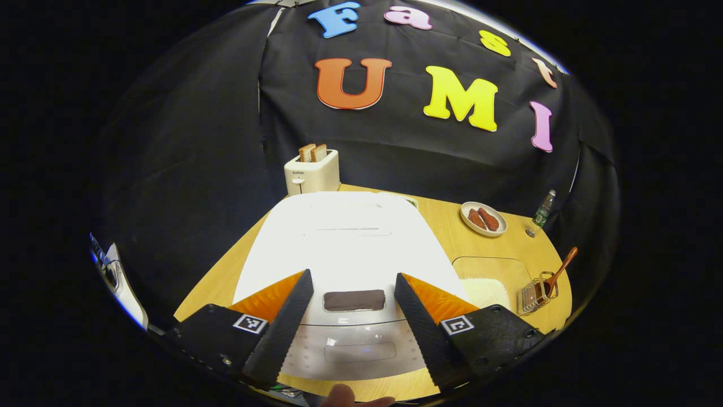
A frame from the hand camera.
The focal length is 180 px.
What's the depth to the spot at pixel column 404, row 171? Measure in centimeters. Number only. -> 71.7
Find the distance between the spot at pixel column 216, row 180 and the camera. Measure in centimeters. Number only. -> 55.3
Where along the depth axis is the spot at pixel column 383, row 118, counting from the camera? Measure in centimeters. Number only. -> 61.3
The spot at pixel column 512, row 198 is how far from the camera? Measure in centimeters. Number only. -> 68.5
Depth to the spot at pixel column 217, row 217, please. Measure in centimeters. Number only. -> 60.8
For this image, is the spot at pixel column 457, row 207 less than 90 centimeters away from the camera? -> Yep.
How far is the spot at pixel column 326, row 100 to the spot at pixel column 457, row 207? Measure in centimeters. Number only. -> 69.2
